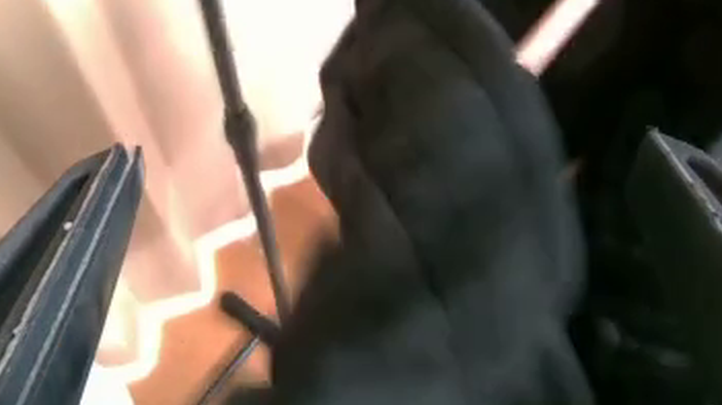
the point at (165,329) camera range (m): 1.41
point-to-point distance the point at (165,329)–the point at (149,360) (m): 0.07
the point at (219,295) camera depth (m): 1.45
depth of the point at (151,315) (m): 1.38
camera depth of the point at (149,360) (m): 1.38
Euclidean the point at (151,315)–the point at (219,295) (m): 0.15
